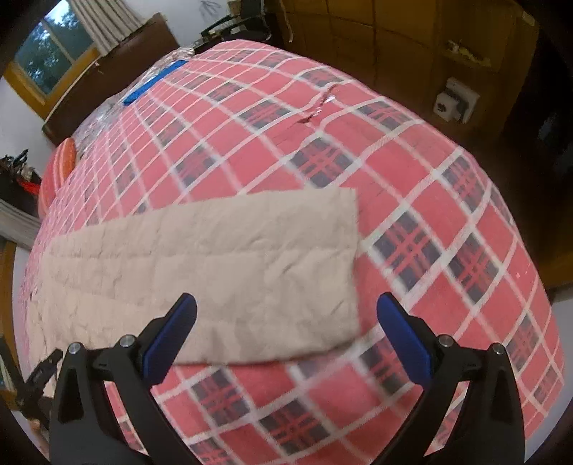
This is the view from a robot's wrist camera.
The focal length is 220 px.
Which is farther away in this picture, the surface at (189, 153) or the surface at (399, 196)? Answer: the surface at (189, 153)
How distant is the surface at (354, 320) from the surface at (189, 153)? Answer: roughly 0.230 m
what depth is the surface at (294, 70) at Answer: roughly 0.232 m
